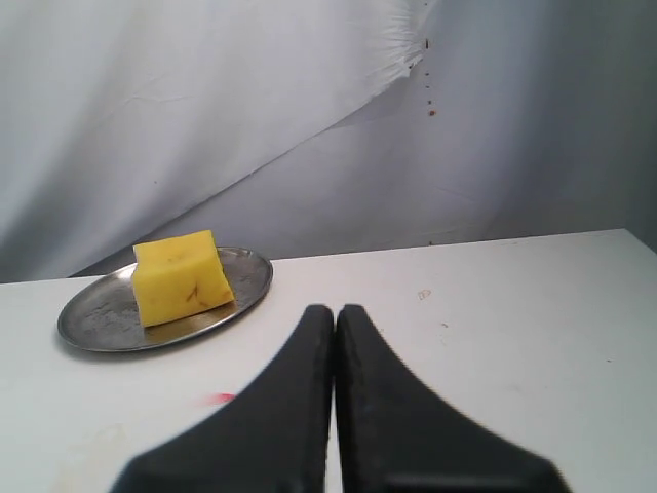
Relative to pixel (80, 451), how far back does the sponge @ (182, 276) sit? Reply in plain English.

It's 16.8 cm farther away.

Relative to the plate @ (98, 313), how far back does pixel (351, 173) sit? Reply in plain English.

It's 30.4 cm farther away.

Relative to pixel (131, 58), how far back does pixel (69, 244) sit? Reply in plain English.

It's 15.9 cm farther away.

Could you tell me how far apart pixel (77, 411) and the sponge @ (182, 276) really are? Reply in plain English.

roughly 17.5 cm

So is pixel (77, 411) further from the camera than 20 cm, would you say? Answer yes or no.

Yes.

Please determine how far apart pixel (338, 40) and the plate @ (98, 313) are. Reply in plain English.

Around 55.4 cm.

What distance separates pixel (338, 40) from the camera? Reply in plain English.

Around 83.9 cm.

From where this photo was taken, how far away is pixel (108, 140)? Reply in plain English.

That's 90.1 cm.

